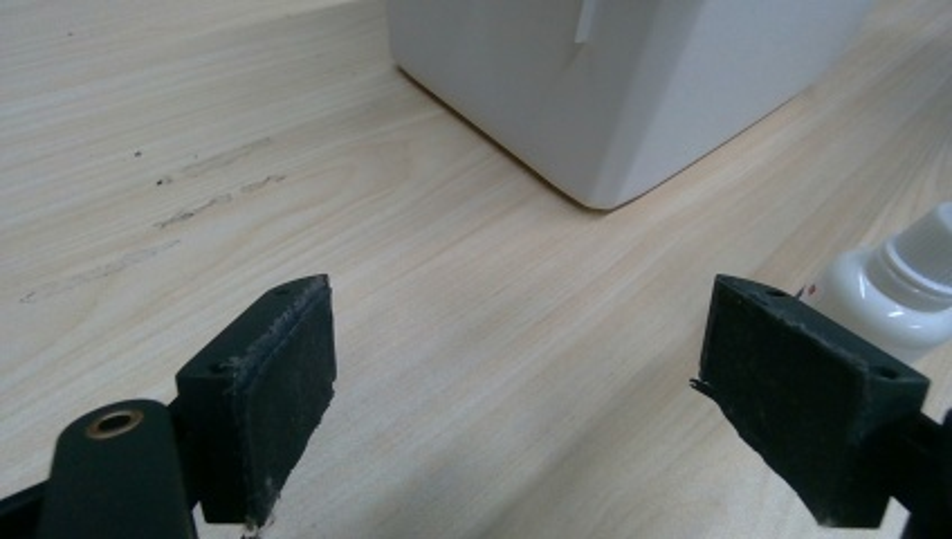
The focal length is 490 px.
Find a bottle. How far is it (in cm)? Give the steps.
Pixel: (899, 279)
Endpoints: (874, 247), (926, 351)
Span in pixels = √((926 − 874)² + (351 − 247)²) = 116 px
True span ≈ 2.8 cm
Depth = focal length × true span / span in pixels = 490 × 2.8 / 116 = 11.8 cm
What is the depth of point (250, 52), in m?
0.266
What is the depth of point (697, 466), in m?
0.143
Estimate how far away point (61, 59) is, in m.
0.247
